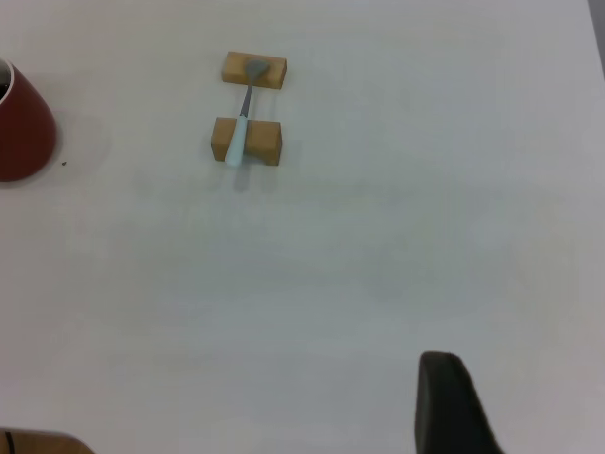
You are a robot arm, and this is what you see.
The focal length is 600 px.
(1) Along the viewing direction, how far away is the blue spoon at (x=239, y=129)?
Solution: 54.6 centimetres
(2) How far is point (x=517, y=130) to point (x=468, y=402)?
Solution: 51.8 centimetres
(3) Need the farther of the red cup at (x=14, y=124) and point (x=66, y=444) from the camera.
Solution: the red cup at (x=14, y=124)
